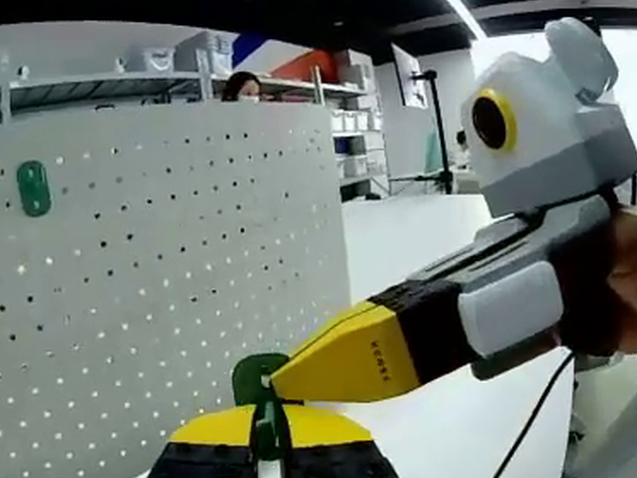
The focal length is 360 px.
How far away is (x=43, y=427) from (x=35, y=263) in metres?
0.149

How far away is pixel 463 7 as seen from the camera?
3291mm

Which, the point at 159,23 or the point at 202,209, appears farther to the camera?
the point at 159,23

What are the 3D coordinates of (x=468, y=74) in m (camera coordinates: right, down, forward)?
(2.468, -2.556, 4.975)

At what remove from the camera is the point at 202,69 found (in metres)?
2.399

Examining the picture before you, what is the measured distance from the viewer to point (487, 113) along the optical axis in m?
0.136

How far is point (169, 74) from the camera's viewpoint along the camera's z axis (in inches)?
90.05

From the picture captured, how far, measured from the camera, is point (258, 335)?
0.417m

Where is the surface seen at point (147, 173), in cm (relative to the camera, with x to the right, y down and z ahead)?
(-15.2, -5.9, 29.5)

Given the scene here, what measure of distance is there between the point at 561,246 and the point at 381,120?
509.8 cm

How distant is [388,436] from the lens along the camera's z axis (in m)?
0.354

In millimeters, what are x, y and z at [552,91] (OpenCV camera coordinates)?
(89, -53, 105)

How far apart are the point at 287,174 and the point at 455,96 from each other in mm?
5631

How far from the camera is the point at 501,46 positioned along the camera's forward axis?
4629 mm

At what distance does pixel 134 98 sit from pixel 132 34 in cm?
64.3

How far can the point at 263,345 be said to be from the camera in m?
0.425

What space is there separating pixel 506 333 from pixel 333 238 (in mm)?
434

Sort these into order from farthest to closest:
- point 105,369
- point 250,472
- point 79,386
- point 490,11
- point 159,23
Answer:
point 490,11, point 159,23, point 105,369, point 79,386, point 250,472

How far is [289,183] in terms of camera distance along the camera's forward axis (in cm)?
44.3

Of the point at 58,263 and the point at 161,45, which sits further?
the point at 161,45

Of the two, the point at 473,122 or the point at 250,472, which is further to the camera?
the point at 473,122

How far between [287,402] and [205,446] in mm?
44

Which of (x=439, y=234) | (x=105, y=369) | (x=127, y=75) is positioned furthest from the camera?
(x=127, y=75)
